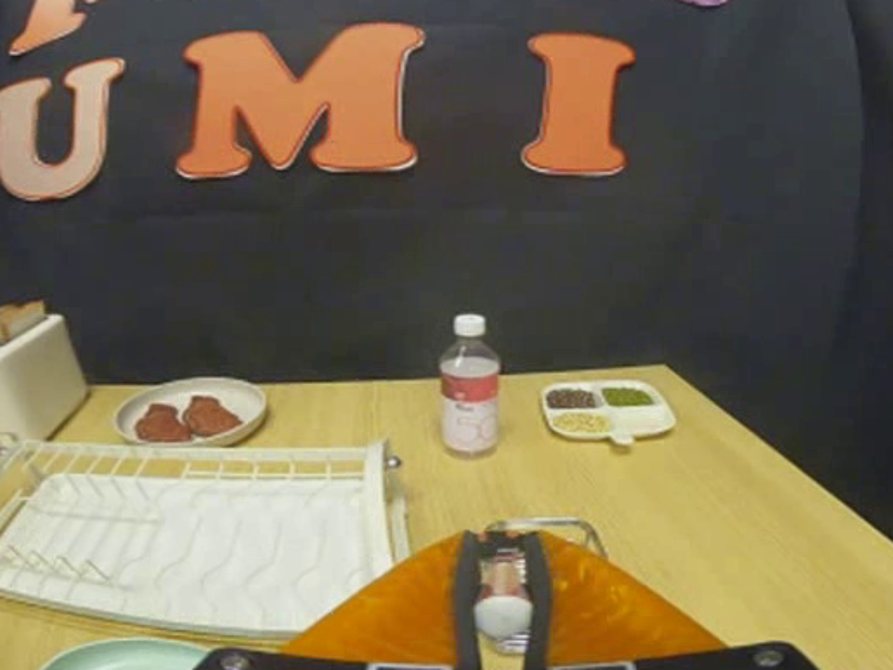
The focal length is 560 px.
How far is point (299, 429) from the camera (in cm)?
66.4
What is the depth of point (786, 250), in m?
0.78
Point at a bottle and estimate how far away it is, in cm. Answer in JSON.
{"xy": [465, 367], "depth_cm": 58.1}
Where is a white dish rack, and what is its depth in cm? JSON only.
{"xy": [196, 540], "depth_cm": 42.9}
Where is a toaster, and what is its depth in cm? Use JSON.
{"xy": [11, 384], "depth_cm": 48.1}
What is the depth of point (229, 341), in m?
0.76
